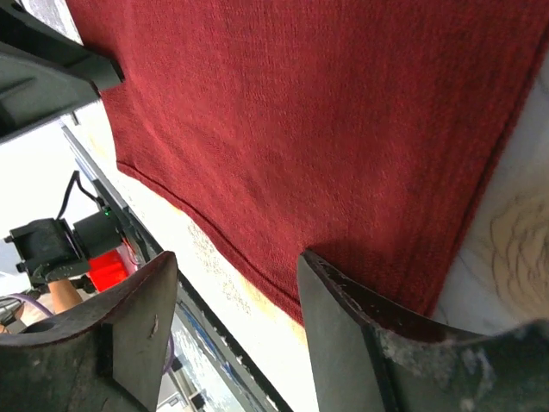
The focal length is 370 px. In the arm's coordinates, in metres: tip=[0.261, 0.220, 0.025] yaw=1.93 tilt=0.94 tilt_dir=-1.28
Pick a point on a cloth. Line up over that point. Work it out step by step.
Cloth: pixel (313, 116)
Spot straight below the gripper: (278, 232)
Error right in the picture: about 0.009 m
Error up in the picture: about 0.061 m
Picture right, in the arm's axes = (cos(yaw), sin(yaw)) = (cos(1.93), sin(1.93)) = (-0.352, 0.936)
Picture up, in the arm's axes = (-sin(yaw), cos(yaw)) = (-0.936, -0.352)
Move = error right * picture right + error up * picture up = 0.009 * (-0.352, 0.936) + 0.061 * (-0.936, -0.352) = (-0.060, -0.013) m
New position = tip + move = (0.261, 0.220) + (-0.060, -0.013) = (0.201, 0.207) m
Distance to move = sqrt((-0.060)^2 + (-0.013)^2) = 0.061 m
Already lined up (within 0.02 m)? 0.061 >= 0.02, so no
